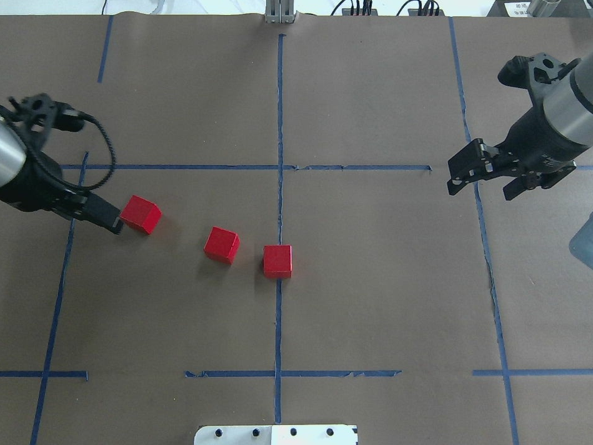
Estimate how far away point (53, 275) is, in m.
0.815
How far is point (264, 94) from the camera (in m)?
0.964
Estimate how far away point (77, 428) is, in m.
0.721
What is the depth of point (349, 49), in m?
1.009
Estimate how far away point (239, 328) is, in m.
0.785
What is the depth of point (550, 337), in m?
0.789
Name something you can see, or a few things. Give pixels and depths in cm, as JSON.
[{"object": "aluminium frame post", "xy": [279, 9], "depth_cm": 99.0}, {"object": "metal cup", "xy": [540, 5], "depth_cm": 107.8}]
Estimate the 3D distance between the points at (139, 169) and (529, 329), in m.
0.806
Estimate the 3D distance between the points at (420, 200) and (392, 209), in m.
0.061
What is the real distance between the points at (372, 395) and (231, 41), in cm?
81.4
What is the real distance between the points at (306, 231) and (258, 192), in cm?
12.7
